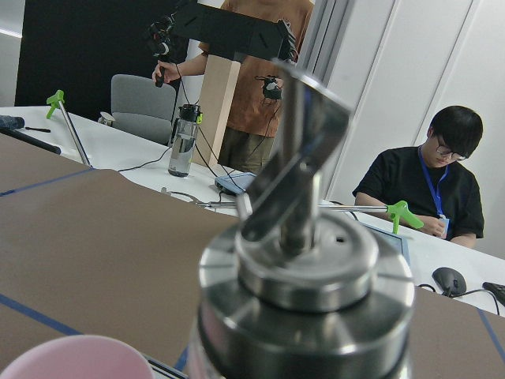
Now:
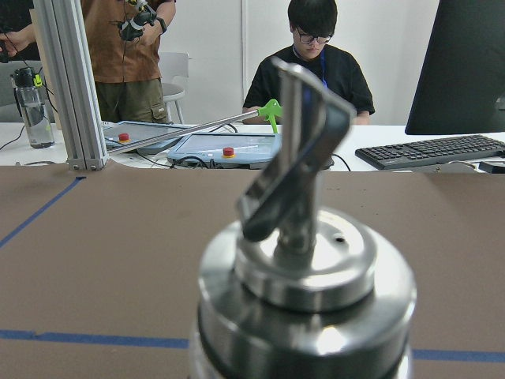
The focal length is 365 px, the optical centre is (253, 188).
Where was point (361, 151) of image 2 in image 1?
[491, 286]
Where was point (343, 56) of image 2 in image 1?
[467, 175]
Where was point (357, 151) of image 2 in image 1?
[485, 284]
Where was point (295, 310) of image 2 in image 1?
moved
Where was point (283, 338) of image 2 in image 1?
moved
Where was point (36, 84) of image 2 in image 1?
[197, 122]
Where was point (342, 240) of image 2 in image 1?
moved
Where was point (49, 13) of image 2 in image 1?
hidden
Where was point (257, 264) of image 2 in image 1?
moved
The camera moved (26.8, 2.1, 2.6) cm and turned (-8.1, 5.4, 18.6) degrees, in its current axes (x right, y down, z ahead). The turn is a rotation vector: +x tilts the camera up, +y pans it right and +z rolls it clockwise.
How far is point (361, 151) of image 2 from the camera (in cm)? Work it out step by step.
Match in image 1: (491, 286)
Lens distortion: small
Without the rotation = (491, 286) rotated by (8.1, -5.4, -18.6) degrees = (452, 160)
Disparity in x = 452 − 361 = 91 px
Pixels from centre = 452 − 253 = 199 px
Depth = (focal length × move right − pixels from centre × move ahead) / disparity = (365 × 26.8 − 199 × 2.6) / 91 = (9782 − 517.4) / 91 = 9264.6 / 91 = 101.8 cm
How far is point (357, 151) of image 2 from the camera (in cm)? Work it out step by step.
Match in image 1: (485, 284)
Lens distortion: small
Without the rotation = (485, 284) rotated by (8.1, -5.4, -18.6) degrees = (446, 160)
Disparity in x = 446 − 357 = 89 px
Pixels from centre = 446 − 253 = 193 px
Depth = (focal length × move right − pixels from centre × move ahead) / disparity = (365 × 26.8 − 193 × 2.6) / 89 = (9782 − 501.8) / 89 = 9280.2 / 89 = 104.3 cm
